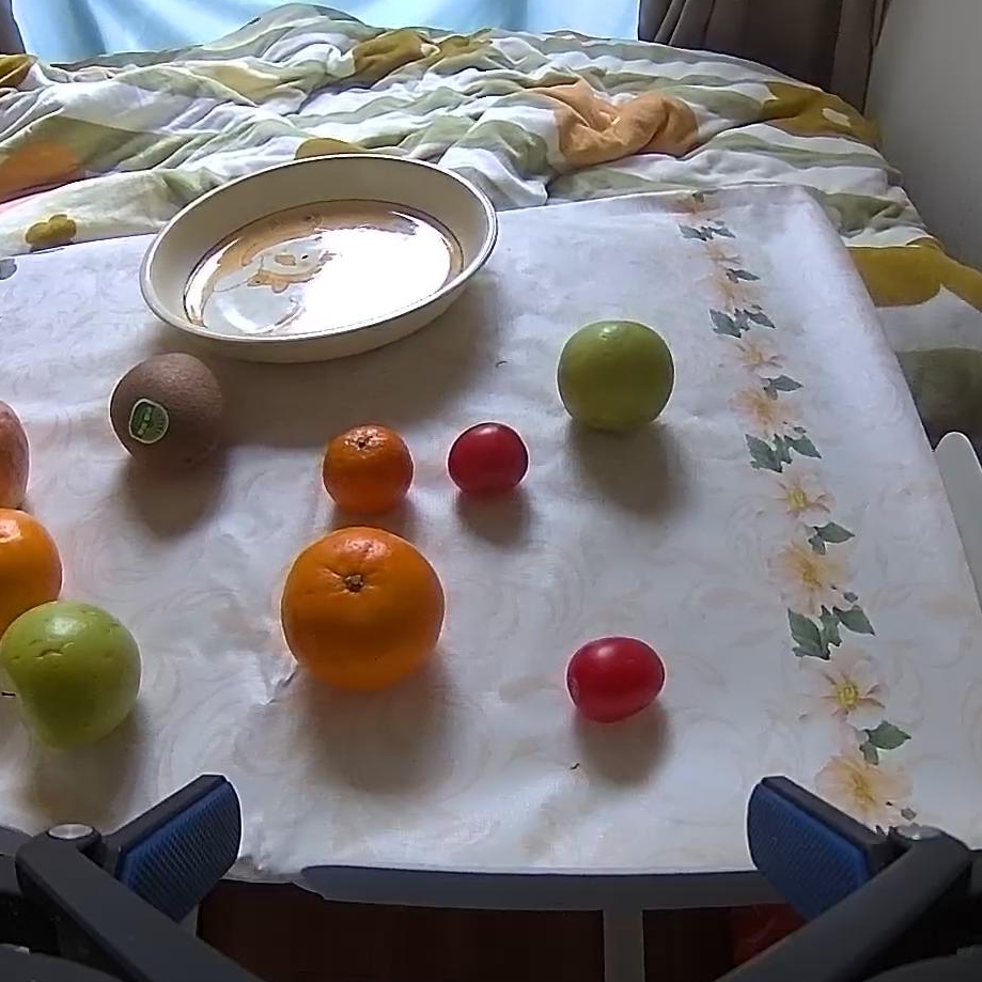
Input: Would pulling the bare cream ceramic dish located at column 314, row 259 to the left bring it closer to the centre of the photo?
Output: no
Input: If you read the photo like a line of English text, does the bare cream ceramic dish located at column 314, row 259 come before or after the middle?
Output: before
